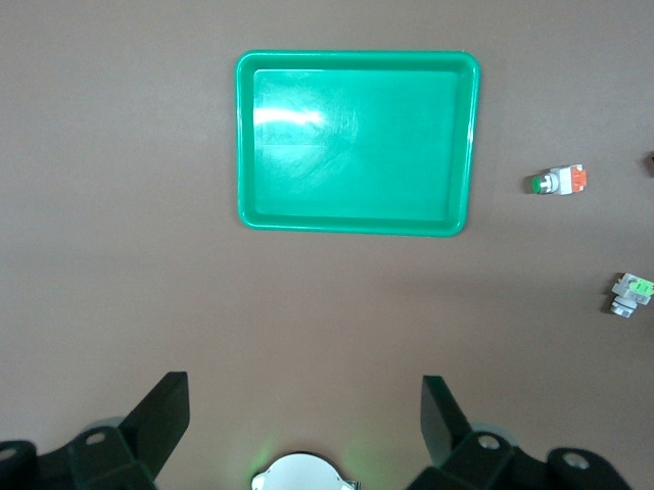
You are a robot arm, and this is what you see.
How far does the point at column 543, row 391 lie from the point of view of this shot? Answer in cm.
Around 64.7 centimeters.
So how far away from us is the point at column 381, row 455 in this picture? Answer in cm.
Roughly 69.6 centimeters.
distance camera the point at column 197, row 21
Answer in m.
Close to 0.563 meters.
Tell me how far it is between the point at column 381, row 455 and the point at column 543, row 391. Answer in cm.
That's roughly 29.5 centimeters.
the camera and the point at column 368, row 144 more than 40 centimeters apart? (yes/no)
Yes.
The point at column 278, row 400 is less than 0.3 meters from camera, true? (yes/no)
No.
